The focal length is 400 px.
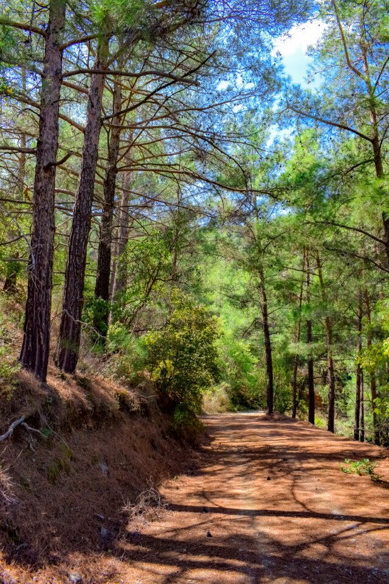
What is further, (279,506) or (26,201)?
(26,201)

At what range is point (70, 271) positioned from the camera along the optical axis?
6992 mm

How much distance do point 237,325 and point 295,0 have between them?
22167 mm

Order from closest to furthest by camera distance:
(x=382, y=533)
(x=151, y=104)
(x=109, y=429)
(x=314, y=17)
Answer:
1. (x=382, y=533)
2. (x=109, y=429)
3. (x=314, y=17)
4. (x=151, y=104)

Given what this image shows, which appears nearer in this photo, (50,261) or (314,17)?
(50,261)

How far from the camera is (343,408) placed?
2627 cm

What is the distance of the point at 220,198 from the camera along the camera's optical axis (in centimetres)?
1013

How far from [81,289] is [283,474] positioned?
4.85 metres

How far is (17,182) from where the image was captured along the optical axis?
9.30m

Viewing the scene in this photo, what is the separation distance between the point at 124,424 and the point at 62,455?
2.32m

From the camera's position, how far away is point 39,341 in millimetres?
5426

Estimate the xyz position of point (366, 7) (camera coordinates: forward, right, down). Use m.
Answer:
(8.00, 3.41, -5.64)

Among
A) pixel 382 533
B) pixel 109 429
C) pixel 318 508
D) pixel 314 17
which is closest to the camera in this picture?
pixel 382 533

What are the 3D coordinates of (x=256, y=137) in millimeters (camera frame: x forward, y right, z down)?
(8414, 1302, -3219)

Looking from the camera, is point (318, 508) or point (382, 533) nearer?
point (382, 533)

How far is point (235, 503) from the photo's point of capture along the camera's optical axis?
18.4 ft

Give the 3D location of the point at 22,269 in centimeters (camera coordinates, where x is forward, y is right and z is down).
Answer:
(923, -395, -52)

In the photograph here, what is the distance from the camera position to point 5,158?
7660mm

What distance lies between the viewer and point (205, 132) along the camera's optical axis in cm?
811

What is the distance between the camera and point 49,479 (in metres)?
4.23

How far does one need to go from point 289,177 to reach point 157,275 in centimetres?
435

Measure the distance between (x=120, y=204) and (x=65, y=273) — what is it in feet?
22.1

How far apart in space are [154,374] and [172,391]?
0.70m
